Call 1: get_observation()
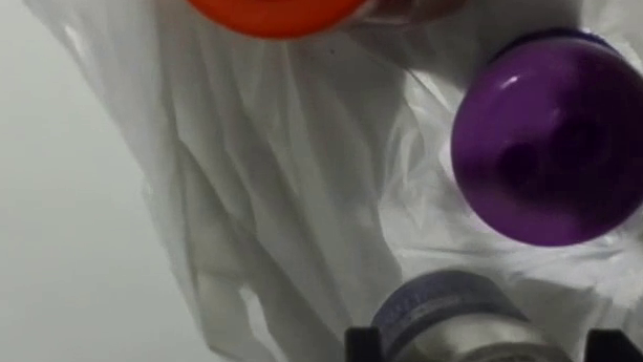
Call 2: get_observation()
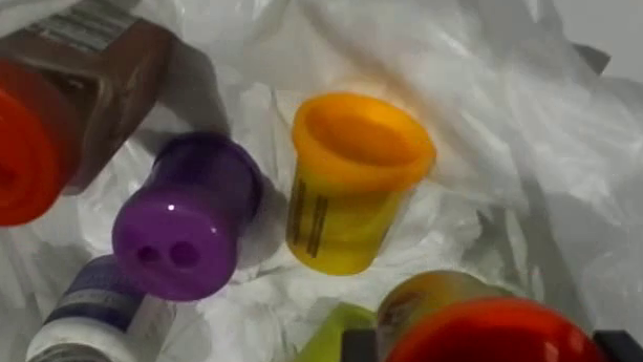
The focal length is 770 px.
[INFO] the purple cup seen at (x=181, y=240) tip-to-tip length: 7.0 cm
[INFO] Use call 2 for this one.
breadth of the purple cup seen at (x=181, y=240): 4.0 cm
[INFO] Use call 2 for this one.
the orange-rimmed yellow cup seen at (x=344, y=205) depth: 26.8 cm
